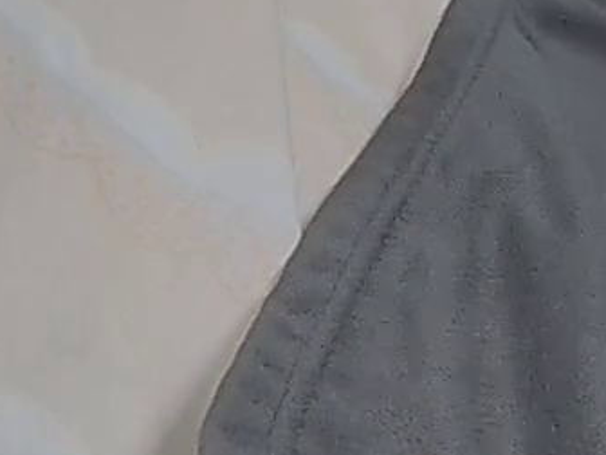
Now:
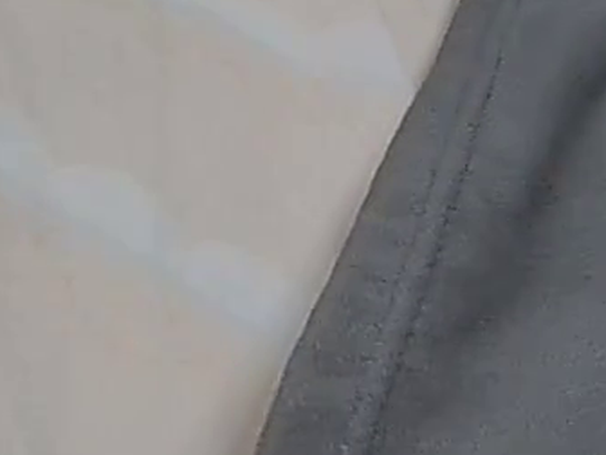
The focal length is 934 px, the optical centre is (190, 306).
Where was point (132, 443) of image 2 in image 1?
out of view
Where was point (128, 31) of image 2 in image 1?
out of view
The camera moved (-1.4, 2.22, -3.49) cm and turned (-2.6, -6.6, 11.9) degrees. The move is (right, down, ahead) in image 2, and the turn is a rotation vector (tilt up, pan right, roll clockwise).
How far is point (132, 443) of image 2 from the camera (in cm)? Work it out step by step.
In image 1: out of view, so can't triangulate
Depth: about 15.1 cm
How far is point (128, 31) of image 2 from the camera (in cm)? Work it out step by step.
In image 1: out of view, so can't triangulate
Depth: about 20.7 cm
